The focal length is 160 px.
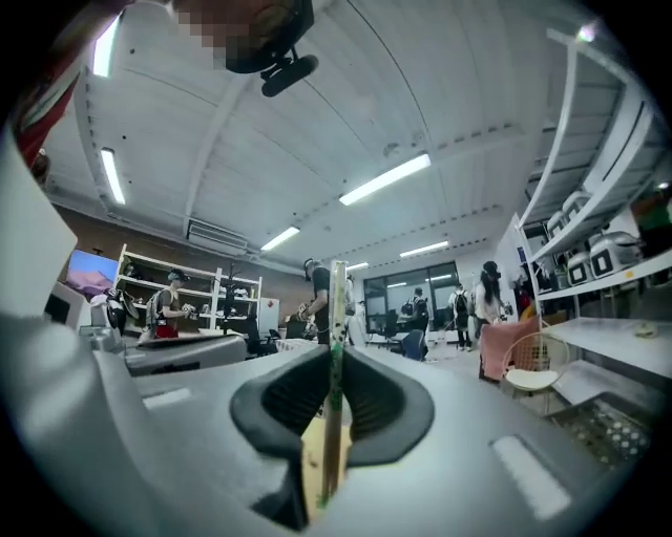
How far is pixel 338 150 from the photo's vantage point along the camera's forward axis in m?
1.602

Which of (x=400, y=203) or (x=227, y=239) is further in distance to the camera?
(x=227, y=239)

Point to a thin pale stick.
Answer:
[336,315]

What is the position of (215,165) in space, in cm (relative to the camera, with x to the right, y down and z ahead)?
(-159.5, -137.8, 154.9)

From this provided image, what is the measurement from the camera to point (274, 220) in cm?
292.6

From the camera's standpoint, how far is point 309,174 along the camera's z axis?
6.349ft

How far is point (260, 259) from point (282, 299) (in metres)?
1.389

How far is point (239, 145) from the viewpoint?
137.3cm

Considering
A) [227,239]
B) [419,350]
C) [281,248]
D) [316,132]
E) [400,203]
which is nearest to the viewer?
[316,132]

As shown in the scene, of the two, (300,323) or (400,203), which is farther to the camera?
(300,323)

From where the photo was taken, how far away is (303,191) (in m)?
2.238

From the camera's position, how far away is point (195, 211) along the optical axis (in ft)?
7.557

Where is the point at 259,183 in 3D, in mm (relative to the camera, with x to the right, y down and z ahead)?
(-1113, -1252, 1981)

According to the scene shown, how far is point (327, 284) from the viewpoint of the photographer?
135.6 centimetres

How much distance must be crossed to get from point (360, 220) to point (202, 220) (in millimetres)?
3226

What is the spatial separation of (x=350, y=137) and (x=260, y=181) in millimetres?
1350

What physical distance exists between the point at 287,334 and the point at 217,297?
1.642 metres

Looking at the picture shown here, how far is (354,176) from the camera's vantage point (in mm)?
2003
